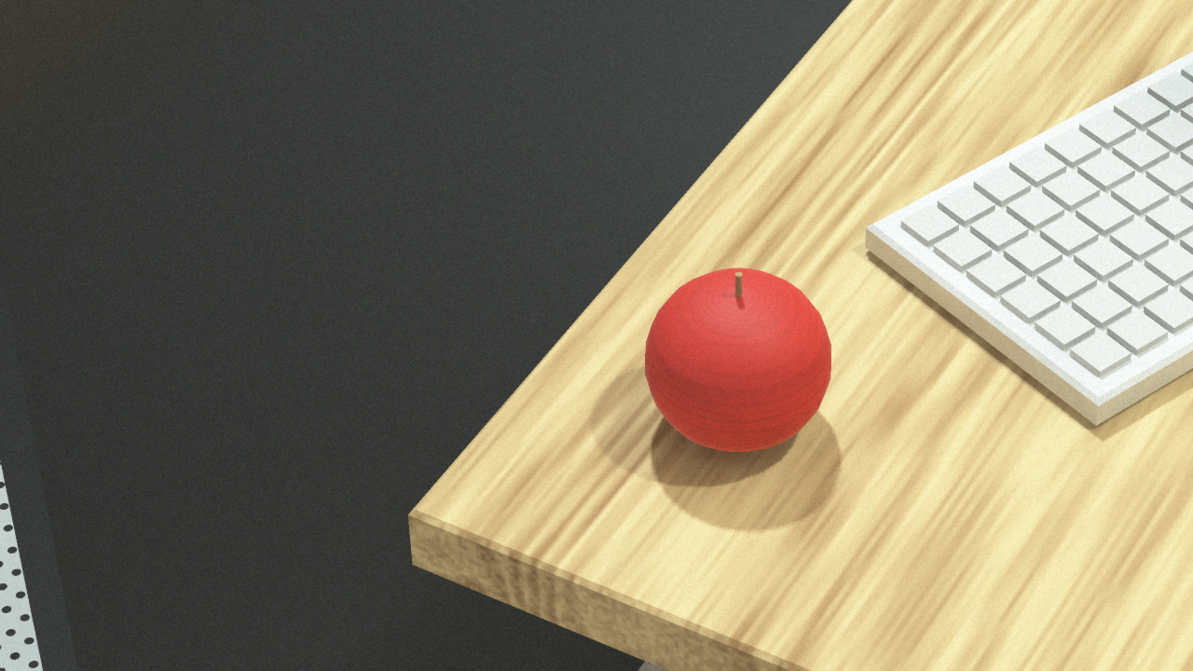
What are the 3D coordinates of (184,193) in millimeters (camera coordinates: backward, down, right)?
(-1326, -57, -164)

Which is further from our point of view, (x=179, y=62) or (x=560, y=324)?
(x=560, y=324)

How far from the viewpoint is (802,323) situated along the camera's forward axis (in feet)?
3.92

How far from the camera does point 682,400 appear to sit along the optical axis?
3.910 ft

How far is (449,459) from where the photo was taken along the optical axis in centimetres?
163.0

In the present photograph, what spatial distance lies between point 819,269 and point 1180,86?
0.18 meters

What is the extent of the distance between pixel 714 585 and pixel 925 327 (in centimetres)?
15.8

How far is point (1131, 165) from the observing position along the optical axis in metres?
1.32

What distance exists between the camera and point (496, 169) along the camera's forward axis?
61.77 inches

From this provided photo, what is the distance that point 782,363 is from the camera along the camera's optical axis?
3.884 feet

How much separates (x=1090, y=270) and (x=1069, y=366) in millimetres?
54

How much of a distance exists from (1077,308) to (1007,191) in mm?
71

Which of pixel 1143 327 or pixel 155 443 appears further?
pixel 155 443

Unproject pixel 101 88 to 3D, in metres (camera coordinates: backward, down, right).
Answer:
(-1.248, -0.093, -0.186)

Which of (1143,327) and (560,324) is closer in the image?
(1143,327)

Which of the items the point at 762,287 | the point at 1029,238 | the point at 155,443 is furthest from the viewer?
the point at 155,443

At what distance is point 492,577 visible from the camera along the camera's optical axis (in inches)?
47.38

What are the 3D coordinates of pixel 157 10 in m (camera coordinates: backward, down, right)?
(-1.265, -0.123, -0.167)

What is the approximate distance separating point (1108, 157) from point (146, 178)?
379mm

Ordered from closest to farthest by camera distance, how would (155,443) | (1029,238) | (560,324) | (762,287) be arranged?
(762,287), (1029,238), (155,443), (560,324)

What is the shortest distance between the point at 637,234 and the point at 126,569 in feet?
1.46

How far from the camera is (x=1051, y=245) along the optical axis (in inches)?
50.57

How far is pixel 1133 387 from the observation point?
122.9 centimetres
